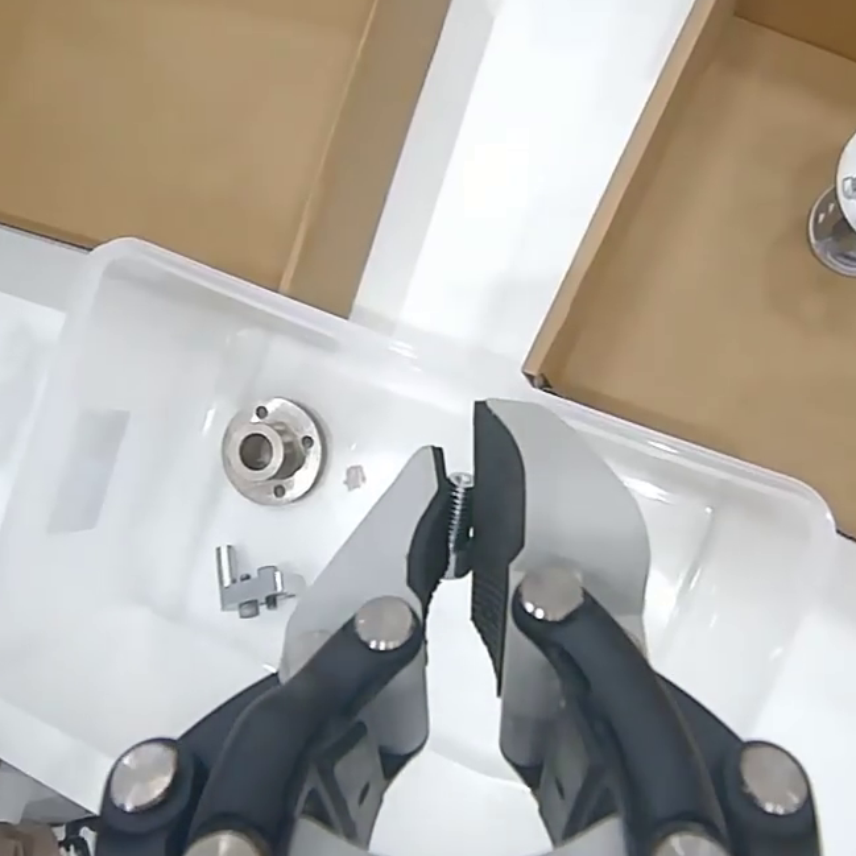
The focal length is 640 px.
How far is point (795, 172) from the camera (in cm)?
29.7
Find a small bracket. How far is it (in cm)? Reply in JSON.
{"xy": [245, 590], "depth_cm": 32.5}
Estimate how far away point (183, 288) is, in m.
0.266
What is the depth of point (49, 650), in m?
0.299
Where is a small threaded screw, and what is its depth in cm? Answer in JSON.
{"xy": [457, 512], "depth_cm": 12.1}
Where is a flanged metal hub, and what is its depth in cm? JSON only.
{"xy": [269, 451], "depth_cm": 32.8}
